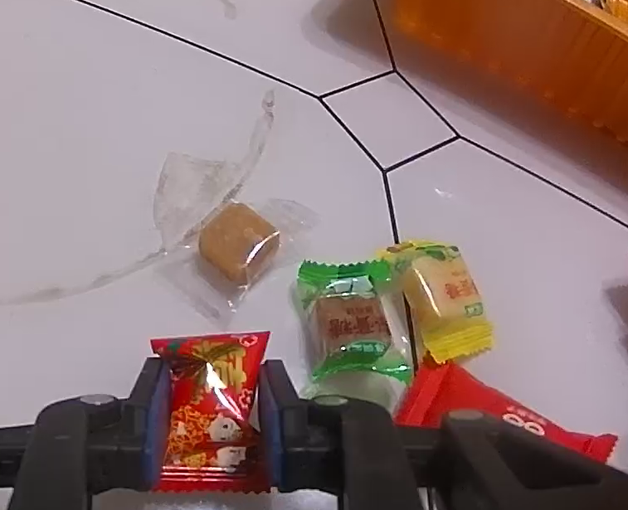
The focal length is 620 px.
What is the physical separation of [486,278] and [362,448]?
0.476ft

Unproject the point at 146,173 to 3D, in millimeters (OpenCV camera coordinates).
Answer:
(-61, -30, 221)

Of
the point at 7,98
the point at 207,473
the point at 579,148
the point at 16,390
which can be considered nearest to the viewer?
the point at 207,473

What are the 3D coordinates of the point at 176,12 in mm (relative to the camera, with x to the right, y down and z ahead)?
(-64, -116, 275)

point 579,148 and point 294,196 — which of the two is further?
point 579,148

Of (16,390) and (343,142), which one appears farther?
(343,142)

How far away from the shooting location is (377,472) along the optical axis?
84 mm

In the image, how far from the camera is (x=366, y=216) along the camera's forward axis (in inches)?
9.03

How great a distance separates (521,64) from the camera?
27.4 cm

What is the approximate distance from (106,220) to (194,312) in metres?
0.047

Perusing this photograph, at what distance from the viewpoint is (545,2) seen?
0.760ft

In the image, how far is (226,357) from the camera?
0.493 ft

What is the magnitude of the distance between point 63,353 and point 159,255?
0.155 ft

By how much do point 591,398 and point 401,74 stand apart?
6.47 inches

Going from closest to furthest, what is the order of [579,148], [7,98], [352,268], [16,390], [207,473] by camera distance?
[207,473] → [16,390] → [352,268] → [7,98] → [579,148]

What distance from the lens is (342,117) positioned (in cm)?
25.4

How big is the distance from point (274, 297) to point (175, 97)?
98 millimetres

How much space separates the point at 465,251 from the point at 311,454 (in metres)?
0.143

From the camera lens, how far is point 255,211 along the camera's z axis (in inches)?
8.71

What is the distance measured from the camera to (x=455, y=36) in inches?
11.16

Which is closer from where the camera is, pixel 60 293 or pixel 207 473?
pixel 207 473

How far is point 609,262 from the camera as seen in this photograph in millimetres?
242

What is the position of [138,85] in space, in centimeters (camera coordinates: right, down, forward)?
(-7.2, -7.1, 24.4)
